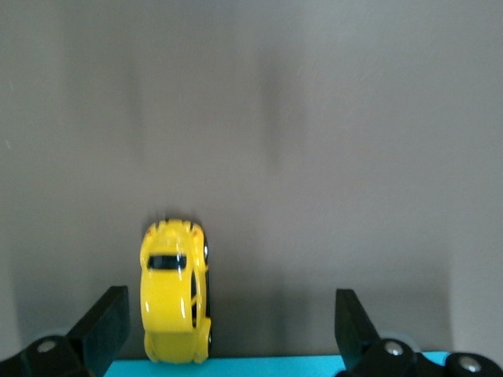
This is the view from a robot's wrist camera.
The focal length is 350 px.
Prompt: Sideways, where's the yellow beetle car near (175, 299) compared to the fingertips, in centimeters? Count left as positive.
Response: 4.3

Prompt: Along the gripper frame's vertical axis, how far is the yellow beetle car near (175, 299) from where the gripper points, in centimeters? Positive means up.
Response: -3.3

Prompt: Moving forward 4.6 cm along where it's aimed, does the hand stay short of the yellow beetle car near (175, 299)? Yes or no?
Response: Yes

